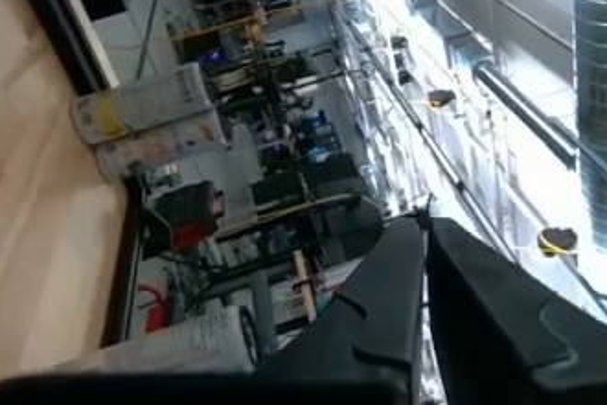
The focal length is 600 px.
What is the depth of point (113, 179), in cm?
73.1
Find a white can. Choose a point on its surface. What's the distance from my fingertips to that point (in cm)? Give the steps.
Where the fingertips would meet: pixel (413, 250), depth ≈ 10.9 cm
White can: pixel (116, 113), depth ≈ 68.4 cm
Forward = object depth − fingertip depth = 68.4 − 10.9 = 57.5 cm
Right of the fingertips ≈ -28.3 cm
Down from the fingertips ≈ -5.8 cm
Distance = √(forward² + right² + down²) = √(57.5² + (-28.3)² + (-5.8)²) = 64.3 cm
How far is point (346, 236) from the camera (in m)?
3.791
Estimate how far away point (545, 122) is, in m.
4.083
